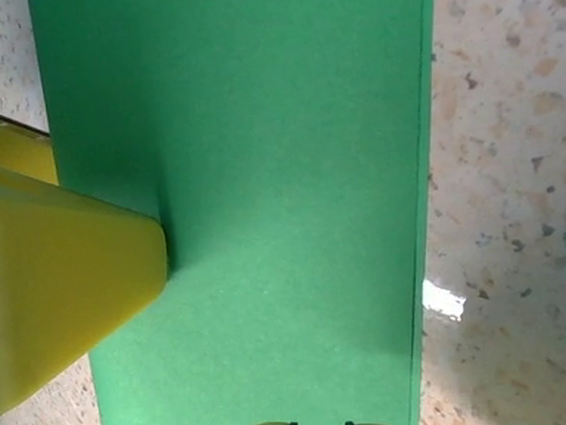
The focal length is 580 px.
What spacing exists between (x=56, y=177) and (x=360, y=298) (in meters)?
0.083

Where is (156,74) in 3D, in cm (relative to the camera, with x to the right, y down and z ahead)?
(-2.5, -2.8, 11.8)

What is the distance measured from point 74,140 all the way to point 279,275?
2.41 inches

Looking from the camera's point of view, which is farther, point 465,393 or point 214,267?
point 214,267

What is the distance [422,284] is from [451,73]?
3.5cm

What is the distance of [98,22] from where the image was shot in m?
0.124

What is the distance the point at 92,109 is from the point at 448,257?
8.5 centimetres

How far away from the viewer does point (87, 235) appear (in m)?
0.099

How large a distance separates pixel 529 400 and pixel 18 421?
35.1cm

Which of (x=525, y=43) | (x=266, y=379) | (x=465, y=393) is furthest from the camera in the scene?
(x=266, y=379)

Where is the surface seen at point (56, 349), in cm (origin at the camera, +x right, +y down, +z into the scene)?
(-3.7, 2.2, 9.5)

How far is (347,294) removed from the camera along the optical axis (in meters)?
0.105

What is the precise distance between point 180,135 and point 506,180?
0.065 metres

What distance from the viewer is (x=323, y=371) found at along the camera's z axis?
113 millimetres

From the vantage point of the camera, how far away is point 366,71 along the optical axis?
0.304 ft

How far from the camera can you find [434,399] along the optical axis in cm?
10.1

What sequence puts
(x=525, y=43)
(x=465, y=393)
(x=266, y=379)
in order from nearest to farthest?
1. (x=525, y=43)
2. (x=465, y=393)
3. (x=266, y=379)

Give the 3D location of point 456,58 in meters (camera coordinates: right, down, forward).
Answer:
(0.025, -0.022, 0.082)

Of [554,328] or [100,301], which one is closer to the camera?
[554,328]

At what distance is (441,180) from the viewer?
3.51 inches

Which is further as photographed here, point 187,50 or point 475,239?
point 187,50

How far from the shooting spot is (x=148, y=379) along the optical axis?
0.471 ft

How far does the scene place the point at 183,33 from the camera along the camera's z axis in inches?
4.43
